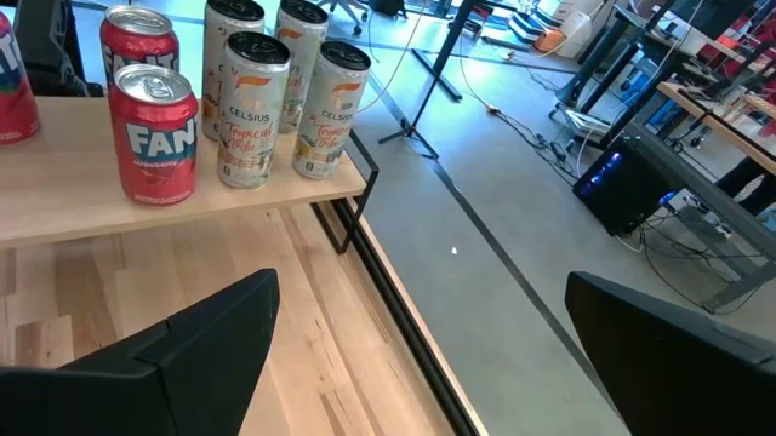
Input: What distance is the shelf board @ (66, 204) from the robot's fingertips in millimeters? Just the number.
Output: 392
Input: Gripper needs to go left or right to reach the dark-topped can @ (257, 55)?
Output: left
Input: Is the red can @ (138, 38) still farther away than 400 millimetres along the line the tool tip is pointing?
Output: No
Input: Estimate how much forward motion is left before the fingertips come level with the dark-topped can @ (257, 55). I need it in millimeters. Just the number.
Output: 274
Input: how far left-right is the red can @ (138, 38) relative to the hand
I need it in millimeters. Just the number. Count left as positive.
Output: 248
